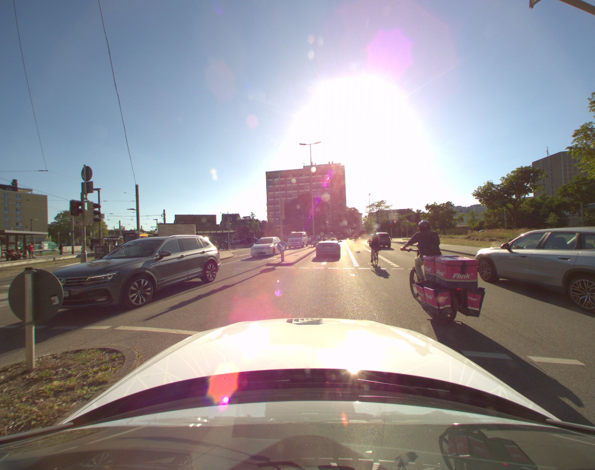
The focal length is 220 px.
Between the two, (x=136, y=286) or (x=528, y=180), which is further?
(x=528, y=180)

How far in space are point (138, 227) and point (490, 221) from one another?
96644 millimetres

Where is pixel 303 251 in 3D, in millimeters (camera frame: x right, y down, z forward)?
(185, 1480, 18673)

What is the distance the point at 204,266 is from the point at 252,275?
190 cm

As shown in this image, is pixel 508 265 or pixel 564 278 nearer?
pixel 564 278

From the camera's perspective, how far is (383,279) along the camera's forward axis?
7351 millimetres

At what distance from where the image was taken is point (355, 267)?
33.3 feet

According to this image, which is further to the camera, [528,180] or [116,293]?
[528,180]

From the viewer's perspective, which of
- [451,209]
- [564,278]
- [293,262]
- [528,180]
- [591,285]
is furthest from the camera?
[451,209]

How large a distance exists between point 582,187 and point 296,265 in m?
103

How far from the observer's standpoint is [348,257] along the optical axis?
14.6 metres

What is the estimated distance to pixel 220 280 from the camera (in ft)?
26.4

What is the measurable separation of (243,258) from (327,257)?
21.5 feet

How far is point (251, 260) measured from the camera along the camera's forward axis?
14.7 metres

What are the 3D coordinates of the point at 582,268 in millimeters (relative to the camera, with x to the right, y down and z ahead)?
(5374, 650, 4263)

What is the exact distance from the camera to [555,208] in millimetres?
75527

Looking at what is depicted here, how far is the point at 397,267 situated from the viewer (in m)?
9.98

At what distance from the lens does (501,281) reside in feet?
21.0

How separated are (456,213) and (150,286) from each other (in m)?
87.9

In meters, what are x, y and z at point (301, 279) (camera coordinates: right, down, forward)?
(-0.02, 1.58, 7.83)

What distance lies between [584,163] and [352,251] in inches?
1129

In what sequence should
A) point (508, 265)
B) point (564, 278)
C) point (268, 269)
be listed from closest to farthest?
point (564, 278) < point (508, 265) < point (268, 269)

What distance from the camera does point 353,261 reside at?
1264 cm
